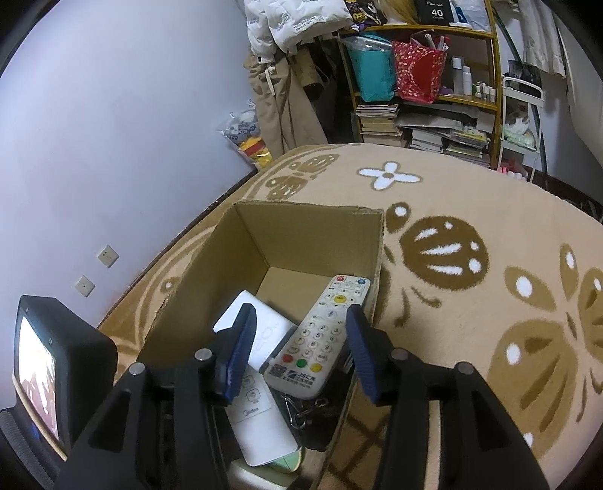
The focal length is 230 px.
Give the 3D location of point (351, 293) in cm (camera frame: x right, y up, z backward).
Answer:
(4.8, -4.0, -21.6)

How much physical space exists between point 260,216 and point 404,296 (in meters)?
0.17

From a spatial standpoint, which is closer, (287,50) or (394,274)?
(394,274)

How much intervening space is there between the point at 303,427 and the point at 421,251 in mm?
223

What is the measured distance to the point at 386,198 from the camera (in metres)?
0.32

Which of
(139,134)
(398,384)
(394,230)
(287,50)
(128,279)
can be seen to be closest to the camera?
(398,384)

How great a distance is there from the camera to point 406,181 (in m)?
0.34

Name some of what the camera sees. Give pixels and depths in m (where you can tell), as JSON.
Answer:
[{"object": "pale wall", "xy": [113, 132]}, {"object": "keypad remote", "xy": [324, 332], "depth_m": 0.175}, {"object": "white block", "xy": [268, 332], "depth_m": 0.179}, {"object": "box", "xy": [302, 234], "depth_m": 0.220}]

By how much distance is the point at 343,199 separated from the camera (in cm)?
34.8

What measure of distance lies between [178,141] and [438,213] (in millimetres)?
1118

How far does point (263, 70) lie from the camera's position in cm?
80.6

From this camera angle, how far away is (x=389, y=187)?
34.1 cm

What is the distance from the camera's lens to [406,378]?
61 millimetres

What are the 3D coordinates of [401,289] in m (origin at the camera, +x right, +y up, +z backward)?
(0.108, -0.041, -0.231)

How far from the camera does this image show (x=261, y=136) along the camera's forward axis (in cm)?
106.0

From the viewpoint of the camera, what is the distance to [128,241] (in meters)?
0.90

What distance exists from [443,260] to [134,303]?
49.4 centimetres

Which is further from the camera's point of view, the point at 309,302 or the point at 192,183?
the point at 192,183
